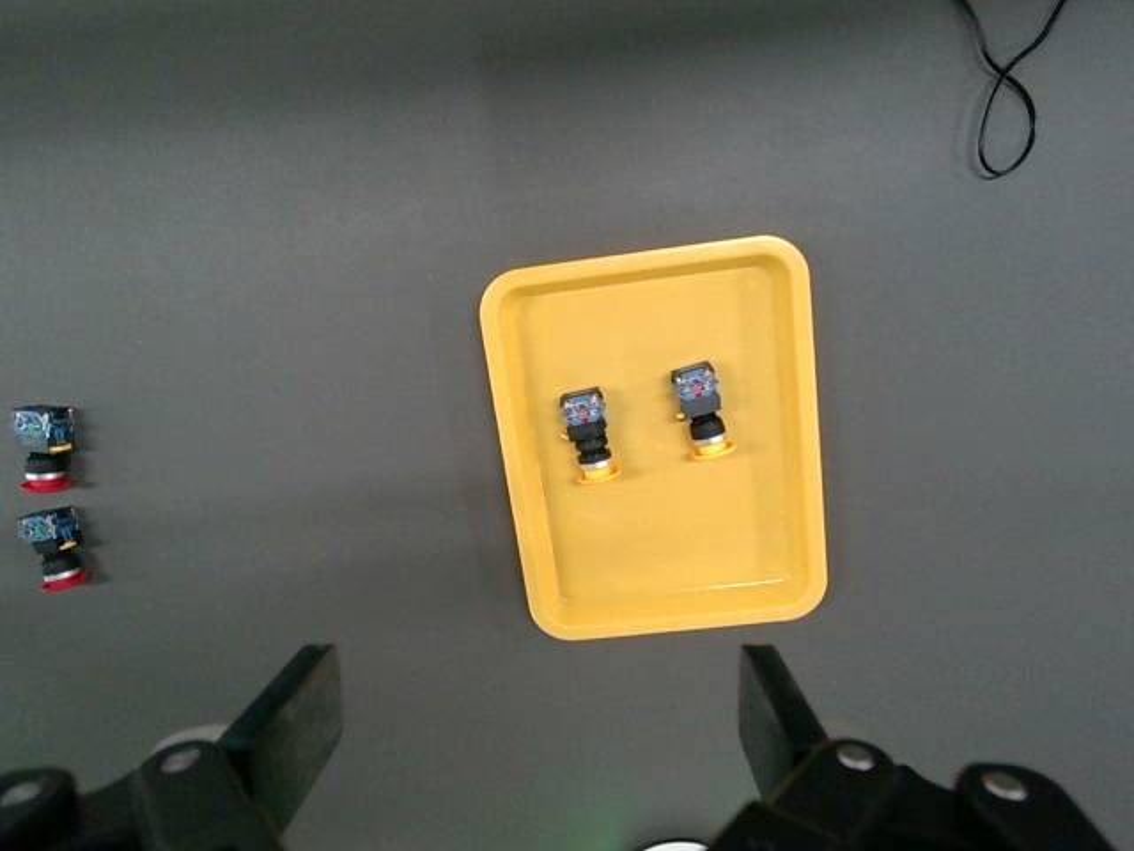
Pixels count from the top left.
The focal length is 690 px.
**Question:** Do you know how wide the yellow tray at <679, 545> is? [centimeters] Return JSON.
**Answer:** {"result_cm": 26.4}

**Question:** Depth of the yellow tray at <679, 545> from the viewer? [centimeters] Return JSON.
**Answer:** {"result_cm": 62.7}

